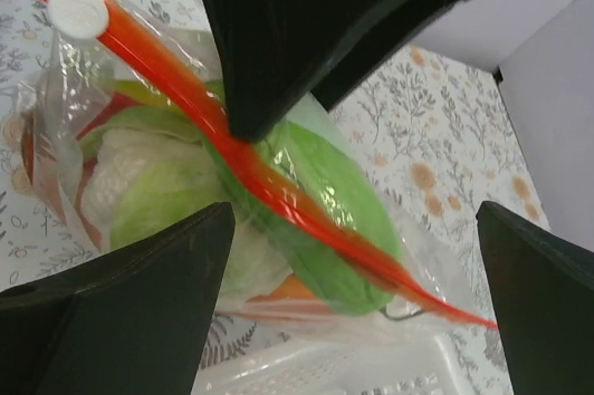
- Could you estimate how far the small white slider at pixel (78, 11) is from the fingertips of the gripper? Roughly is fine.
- ~105 millimetres
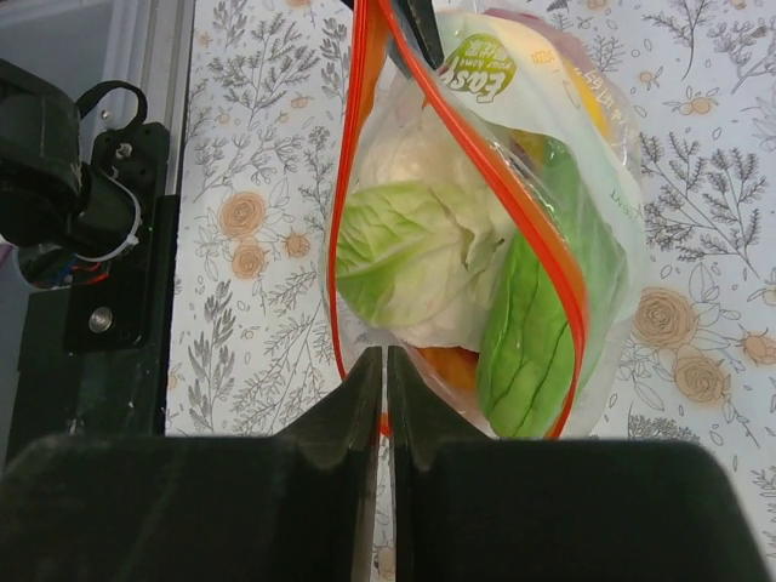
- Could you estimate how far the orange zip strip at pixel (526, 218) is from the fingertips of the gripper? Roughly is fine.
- ~61 millimetres
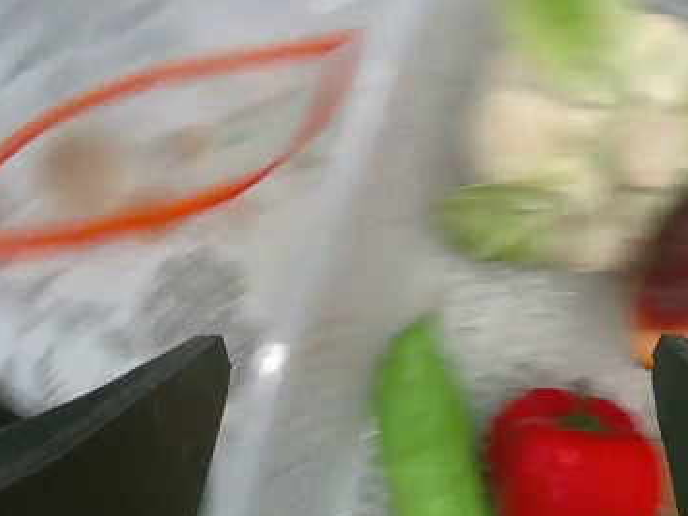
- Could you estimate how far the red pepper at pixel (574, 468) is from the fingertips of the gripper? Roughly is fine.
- ~173 millimetres
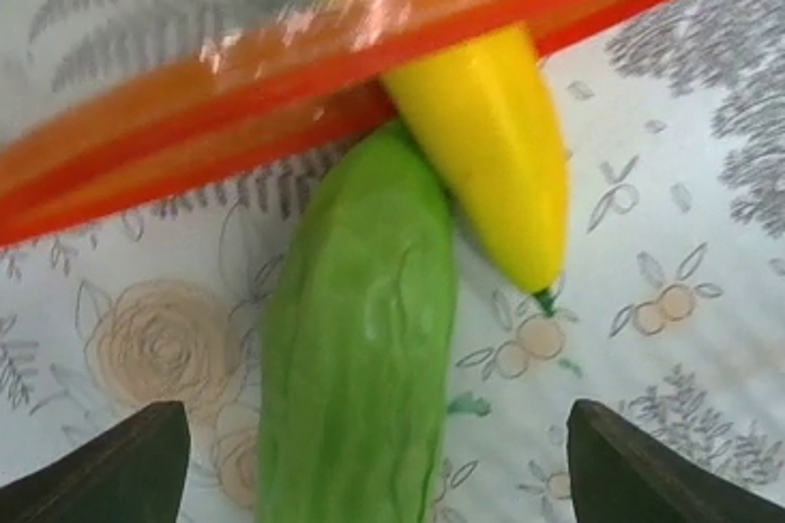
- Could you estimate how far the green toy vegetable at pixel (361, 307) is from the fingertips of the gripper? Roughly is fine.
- ~38 millimetres
